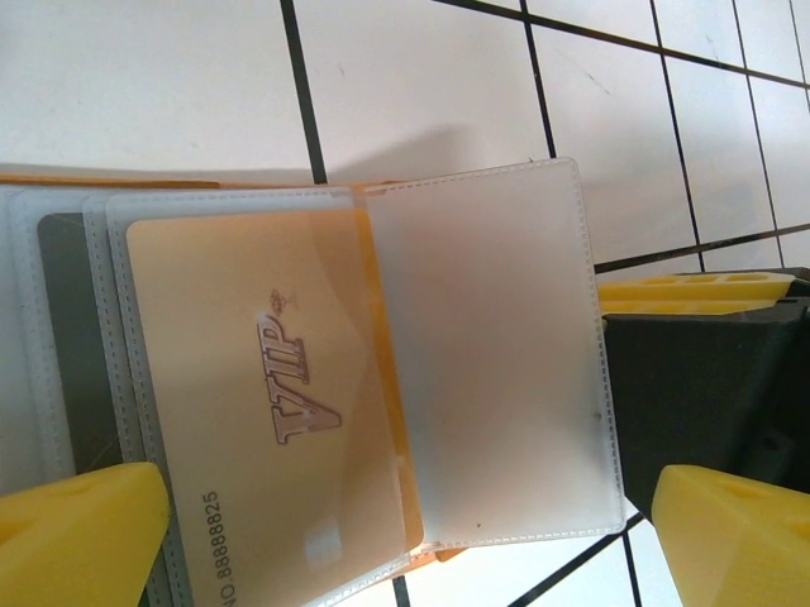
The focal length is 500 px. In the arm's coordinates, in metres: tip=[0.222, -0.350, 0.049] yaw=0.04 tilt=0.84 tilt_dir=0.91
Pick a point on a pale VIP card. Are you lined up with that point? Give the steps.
Pale VIP card: at (255, 300)
Going straight down, the gripper lands at: (348, 469)
Offset right in the picture ≈ -0.024 m
Offset up in the picture ≈ 0.037 m
Picture right, in the arm's axes = (cos(yaw), sin(yaw)) = (cos(0.04), sin(0.04)) = (0.999, 0.040)
Picture up, in the arm's axes = (-sin(yaw), cos(yaw)) = (-0.040, 0.999)
Move = offset right · picture right + offset up · picture up = -0.024 · (0.999, 0.040) + 0.037 · (-0.040, 0.999) = (-0.025, 0.036) m
Goal = tip + move = (0.222, -0.350) + (-0.025, 0.036) = (0.197, -0.314) m
Distance to move = √((-0.025)² + 0.036²) = 0.044 m
Lined up (within 0.02 m)? 0.044 ≥ 0.02, so no
